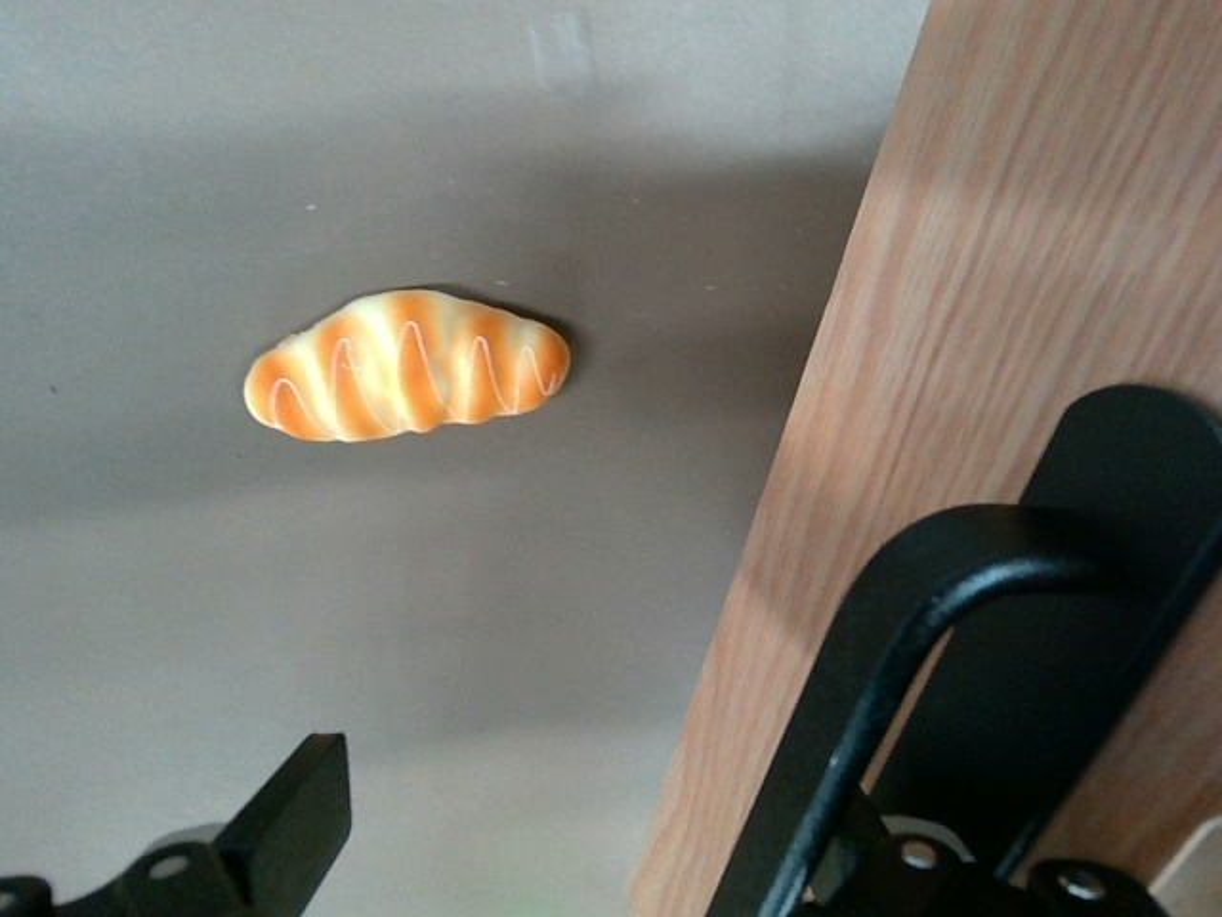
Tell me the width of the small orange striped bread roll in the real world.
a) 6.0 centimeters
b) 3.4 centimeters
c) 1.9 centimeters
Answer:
a
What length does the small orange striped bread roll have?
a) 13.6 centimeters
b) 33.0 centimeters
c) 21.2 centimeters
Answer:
a
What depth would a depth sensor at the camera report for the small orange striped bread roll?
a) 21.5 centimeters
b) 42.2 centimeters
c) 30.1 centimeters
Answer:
c
